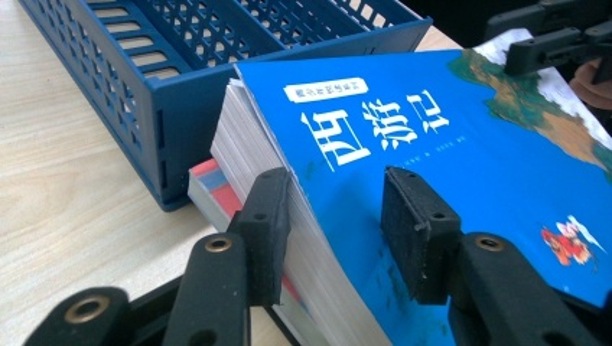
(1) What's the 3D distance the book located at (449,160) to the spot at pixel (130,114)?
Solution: Approximately 17.6 cm
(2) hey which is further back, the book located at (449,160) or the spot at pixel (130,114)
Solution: The spot at pixel (130,114)
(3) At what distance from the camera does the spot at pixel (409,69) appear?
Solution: Approximately 17.7 cm
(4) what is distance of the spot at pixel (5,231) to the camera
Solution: Approximately 16.3 cm
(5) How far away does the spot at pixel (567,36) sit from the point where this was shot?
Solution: Approximately 20.5 cm
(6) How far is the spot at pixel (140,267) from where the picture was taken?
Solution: Approximately 17.3 cm
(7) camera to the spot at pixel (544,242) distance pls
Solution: Approximately 13.4 cm
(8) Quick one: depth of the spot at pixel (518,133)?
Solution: Approximately 18.6 cm
